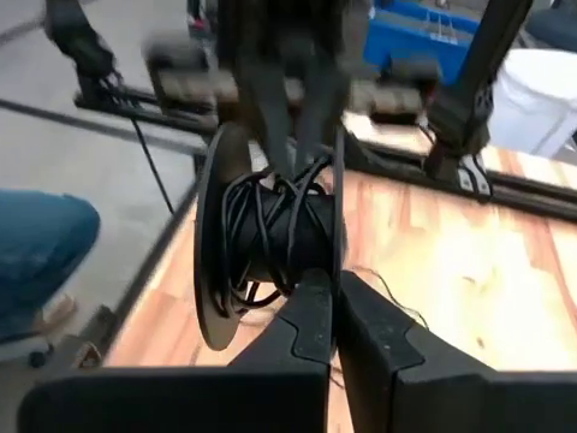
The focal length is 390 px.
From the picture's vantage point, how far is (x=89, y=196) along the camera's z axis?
5.215ft

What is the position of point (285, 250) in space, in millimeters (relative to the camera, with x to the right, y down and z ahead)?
(-1, 10, 117)

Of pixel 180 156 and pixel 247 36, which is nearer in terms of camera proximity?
pixel 247 36

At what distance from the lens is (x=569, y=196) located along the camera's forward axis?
2.155 ft

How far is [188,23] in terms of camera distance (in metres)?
2.468

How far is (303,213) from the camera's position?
0.389ft

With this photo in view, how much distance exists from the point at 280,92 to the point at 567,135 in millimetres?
1917

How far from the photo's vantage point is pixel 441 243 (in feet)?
1.852

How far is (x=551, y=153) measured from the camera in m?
1.744

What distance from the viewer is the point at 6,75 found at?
2.130 meters

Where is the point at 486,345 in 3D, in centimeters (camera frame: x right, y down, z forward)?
(23.6, 15.4, 45.5)

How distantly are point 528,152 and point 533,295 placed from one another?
1443 mm

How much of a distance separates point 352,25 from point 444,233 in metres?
0.420

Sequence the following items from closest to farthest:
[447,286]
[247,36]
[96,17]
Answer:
[247,36] < [447,286] < [96,17]

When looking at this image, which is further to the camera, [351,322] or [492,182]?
[492,182]

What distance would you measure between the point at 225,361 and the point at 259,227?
329mm

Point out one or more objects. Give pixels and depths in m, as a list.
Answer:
- small black disc-shaped spool (269, 229): 0.119 m

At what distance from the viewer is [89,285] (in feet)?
4.305
